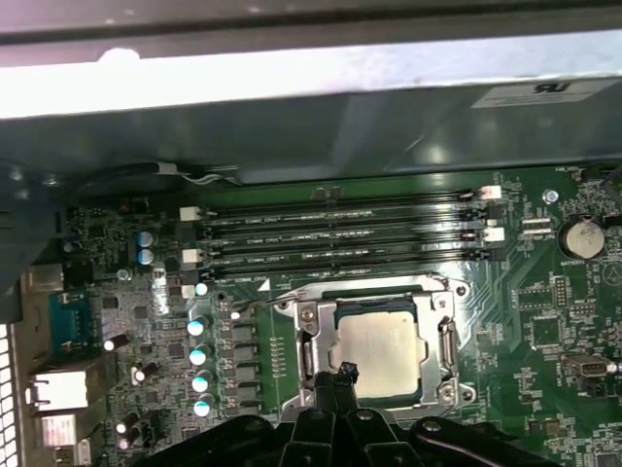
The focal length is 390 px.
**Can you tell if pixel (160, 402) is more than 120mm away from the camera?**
yes

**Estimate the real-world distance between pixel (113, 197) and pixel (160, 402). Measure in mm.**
111mm

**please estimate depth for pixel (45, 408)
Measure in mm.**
174mm

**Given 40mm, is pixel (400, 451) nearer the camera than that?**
no

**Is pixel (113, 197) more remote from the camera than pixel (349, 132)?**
yes

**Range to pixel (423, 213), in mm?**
204mm

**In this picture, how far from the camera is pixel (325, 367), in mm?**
198mm

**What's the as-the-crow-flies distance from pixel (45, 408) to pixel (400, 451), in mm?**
166mm

